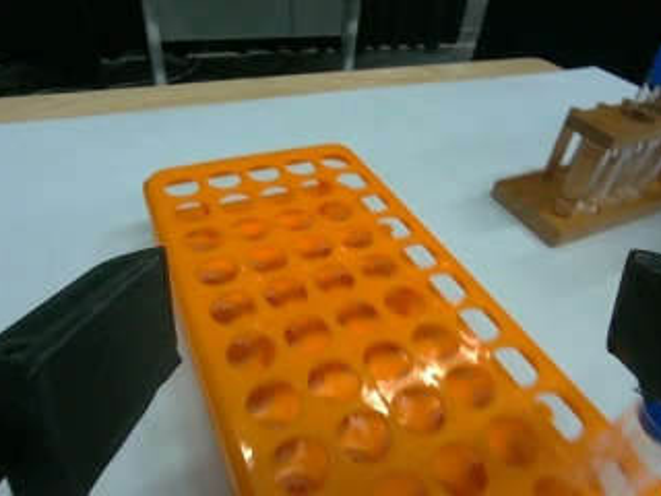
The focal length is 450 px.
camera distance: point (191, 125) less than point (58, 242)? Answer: no
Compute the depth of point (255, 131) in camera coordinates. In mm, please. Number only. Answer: 388
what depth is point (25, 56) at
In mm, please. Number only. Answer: 1596
